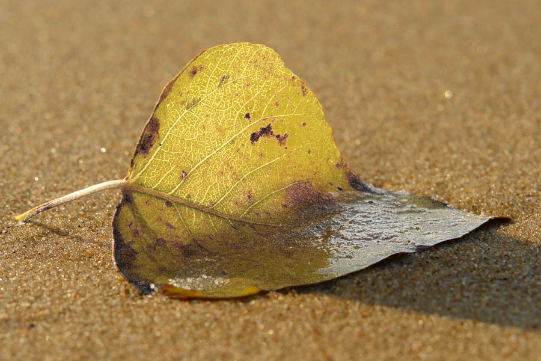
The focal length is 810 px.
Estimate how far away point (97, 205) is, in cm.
16.1
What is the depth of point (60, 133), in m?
0.20
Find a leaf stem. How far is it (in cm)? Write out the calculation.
Pixel: (70, 198)
Endpoints: (15, 219), (124, 179)
Span in the image = √((124 − 15)² + (219 − 179)²) = 116 px
Real span ≈ 2.0 cm
Distance from the camera = focal length × real span / span in the image = 810 × 2.0 / 116 = 14.0 cm
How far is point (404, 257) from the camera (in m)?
0.14
